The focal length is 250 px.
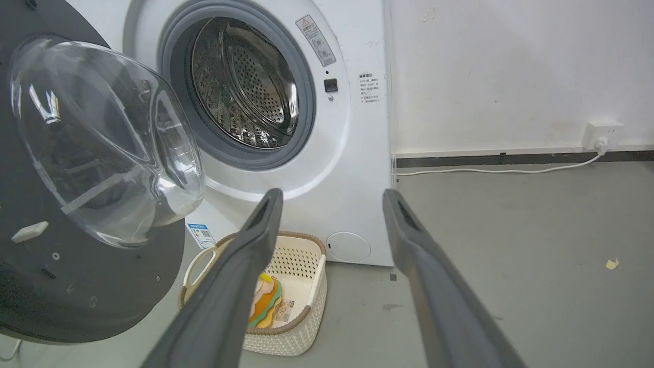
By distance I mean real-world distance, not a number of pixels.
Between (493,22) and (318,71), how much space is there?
0.66 m

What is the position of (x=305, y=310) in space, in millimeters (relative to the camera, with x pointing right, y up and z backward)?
(-35, -229, -439)

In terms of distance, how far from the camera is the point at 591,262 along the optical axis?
562mm

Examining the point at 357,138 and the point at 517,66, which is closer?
the point at 357,138

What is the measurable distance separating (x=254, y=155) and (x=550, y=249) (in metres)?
0.78

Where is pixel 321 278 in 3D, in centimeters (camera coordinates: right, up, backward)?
(-0.7, -19.4, -49.6)

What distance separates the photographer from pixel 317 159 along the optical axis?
20.58 inches

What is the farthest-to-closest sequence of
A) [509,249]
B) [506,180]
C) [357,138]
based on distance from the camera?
1. [506,180]
2. [509,249]
3. [357,138]

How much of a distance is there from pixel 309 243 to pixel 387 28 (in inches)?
18.11

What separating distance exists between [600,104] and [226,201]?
3.891ft

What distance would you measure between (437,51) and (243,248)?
92.8 centimetres

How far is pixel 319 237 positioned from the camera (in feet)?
2.06

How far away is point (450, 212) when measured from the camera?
796 mm

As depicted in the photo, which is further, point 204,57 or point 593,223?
point 593,223

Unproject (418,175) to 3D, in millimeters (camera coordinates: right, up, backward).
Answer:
(373, 24, -1000)

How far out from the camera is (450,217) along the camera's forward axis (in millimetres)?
777

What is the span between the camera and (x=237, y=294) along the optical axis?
0.07 m

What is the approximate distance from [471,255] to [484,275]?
65 mm

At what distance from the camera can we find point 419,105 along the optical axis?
90.1cm

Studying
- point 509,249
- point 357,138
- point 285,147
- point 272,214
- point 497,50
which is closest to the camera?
point 272,214

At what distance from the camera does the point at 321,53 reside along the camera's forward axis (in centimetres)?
41.1

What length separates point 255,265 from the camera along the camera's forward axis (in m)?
0.08

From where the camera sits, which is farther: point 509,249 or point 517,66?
point 517,66
